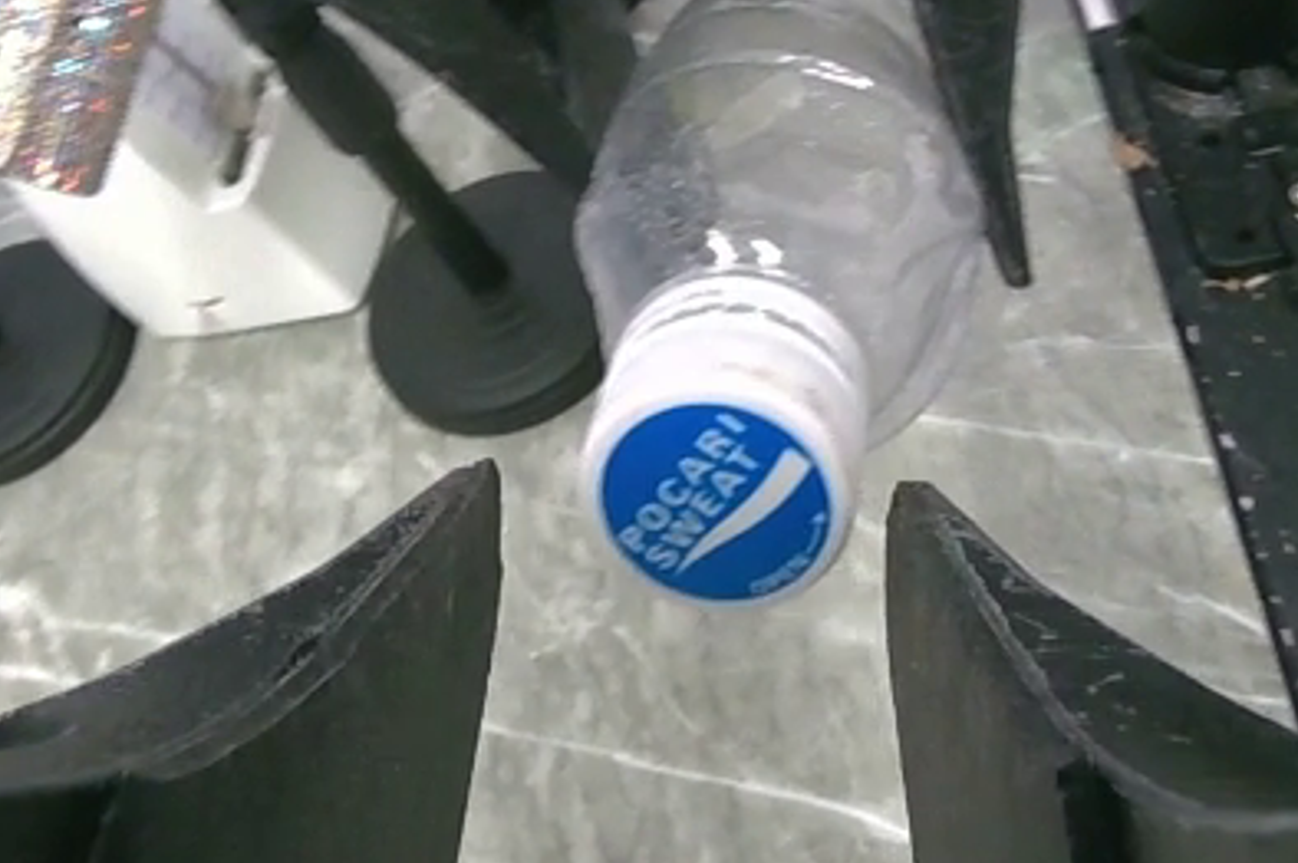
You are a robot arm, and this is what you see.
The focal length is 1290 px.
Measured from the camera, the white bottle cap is 13.1 centimetres away.
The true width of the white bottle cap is 2.8 centimetres.
